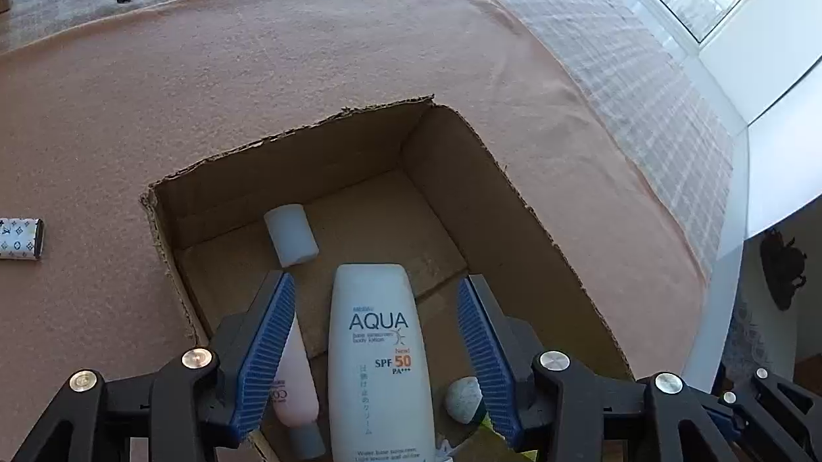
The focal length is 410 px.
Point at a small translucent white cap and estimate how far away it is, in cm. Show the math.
Pixel: (288, 225)
Edges: (281, 206), (301, 262)
Apparent span = sqrt((301 - 281)^2 + (262 - 206)^2) = 59 px
Physical span: about 3.2 cm
Distance = focal length * physical span / apparent span = 410 * 3.2 / 59 = 22.2 cm
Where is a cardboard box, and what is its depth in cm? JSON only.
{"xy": [401, 184], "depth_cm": 26.0}
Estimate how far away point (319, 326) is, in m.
0.194
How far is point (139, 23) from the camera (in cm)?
25.9
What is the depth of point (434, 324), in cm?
21.7
